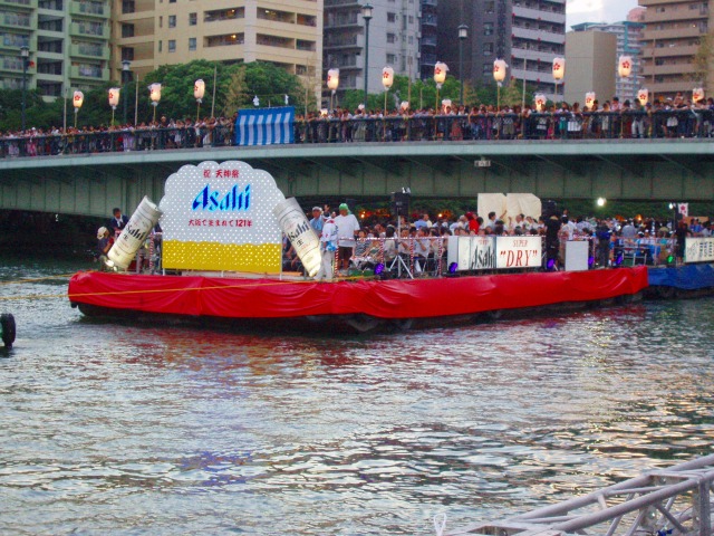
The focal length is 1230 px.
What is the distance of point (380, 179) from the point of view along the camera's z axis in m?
48.3

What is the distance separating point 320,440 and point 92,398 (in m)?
4.38

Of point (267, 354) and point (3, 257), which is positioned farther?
point (3, 257)

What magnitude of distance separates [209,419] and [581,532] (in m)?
8.42

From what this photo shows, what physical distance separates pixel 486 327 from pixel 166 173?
99.4ft

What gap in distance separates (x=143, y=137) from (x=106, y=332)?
28.2 metres

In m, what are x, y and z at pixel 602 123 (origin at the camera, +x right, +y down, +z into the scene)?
(7.87, -4.62, 39.28)

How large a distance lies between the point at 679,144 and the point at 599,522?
103ft

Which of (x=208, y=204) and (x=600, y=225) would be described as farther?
(x=600, y=225)

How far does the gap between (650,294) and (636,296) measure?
5.27 feet

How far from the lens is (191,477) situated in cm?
1253

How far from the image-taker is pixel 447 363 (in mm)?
21500

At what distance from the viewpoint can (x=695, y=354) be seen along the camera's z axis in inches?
920

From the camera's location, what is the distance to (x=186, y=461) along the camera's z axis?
1324cm

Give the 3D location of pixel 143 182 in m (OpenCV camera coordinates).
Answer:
(-9.81, -3.92, 56.41)

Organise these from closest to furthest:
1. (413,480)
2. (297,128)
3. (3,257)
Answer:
(413,480), (297,128), (3,257)

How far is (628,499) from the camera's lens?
812 centimetres

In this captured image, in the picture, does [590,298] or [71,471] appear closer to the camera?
[71,471]

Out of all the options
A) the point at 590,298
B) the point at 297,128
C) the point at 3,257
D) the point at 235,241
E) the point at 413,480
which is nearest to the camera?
the point at 413,480

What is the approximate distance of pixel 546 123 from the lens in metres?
40.6

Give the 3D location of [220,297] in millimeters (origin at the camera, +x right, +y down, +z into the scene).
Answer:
(-2942, 636, 26438)

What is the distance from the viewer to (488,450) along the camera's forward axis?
14.0 m

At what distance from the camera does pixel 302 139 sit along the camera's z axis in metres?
47.5
